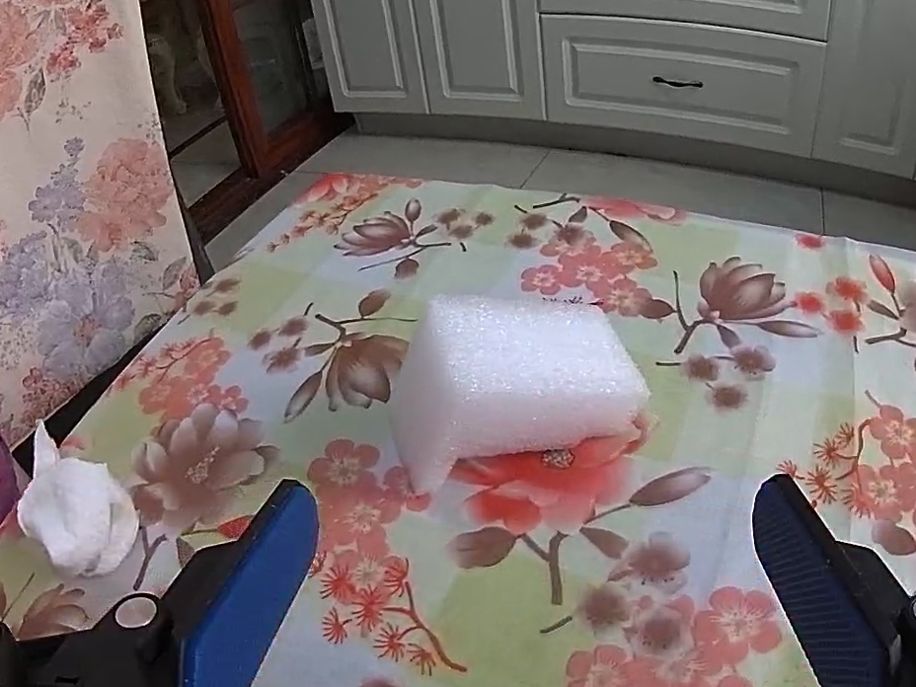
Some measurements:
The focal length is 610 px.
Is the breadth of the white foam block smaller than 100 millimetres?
Yep.
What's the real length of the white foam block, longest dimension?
About 97 millimetres.
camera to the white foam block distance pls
About 207 millimetres.
